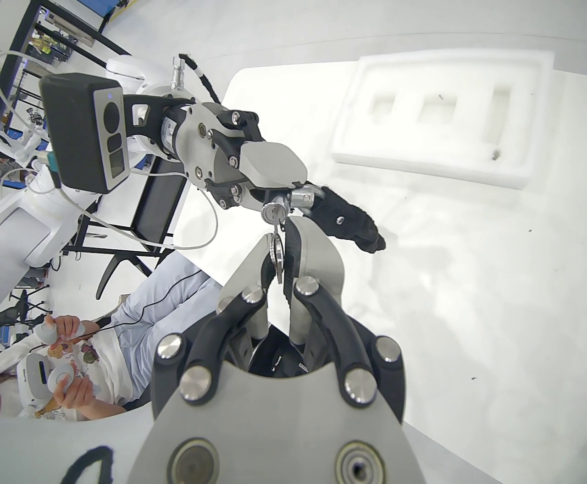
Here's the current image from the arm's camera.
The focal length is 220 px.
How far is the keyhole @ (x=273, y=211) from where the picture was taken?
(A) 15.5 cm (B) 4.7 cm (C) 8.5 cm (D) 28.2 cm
(A)
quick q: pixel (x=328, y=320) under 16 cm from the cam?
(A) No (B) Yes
(B)
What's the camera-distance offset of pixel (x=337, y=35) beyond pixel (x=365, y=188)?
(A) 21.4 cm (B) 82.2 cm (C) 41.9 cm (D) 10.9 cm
(B)
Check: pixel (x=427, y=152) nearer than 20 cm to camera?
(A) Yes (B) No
(B)
